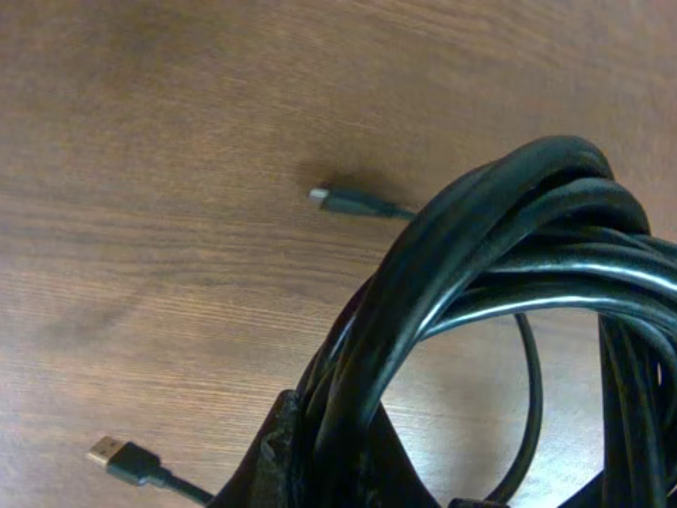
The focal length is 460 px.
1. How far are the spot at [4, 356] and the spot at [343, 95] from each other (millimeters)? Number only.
239
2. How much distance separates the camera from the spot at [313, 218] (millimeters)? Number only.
273
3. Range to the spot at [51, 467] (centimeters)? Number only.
26.0
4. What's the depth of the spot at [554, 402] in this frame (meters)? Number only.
0.324
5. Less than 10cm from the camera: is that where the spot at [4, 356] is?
no
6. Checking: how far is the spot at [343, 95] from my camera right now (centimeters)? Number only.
26.8
